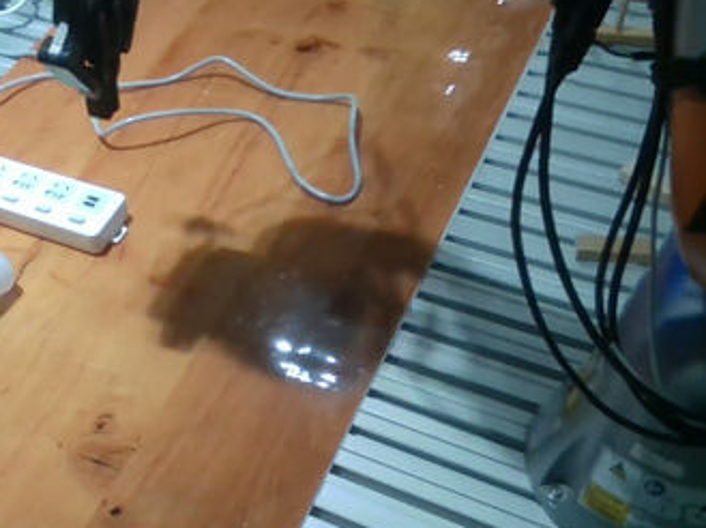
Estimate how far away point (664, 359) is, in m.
0.668
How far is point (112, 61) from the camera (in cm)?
81.5
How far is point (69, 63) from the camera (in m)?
0.744
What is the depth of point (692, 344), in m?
0.661
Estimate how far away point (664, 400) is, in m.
0.668
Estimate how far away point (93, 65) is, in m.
0.785
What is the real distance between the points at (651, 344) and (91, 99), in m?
0.468
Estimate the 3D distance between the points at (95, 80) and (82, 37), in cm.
4.5
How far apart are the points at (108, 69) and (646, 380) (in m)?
0.483
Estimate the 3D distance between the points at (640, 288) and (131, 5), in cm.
45.3
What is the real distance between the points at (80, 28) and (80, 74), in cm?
3.4
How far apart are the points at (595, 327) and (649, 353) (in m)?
0.062
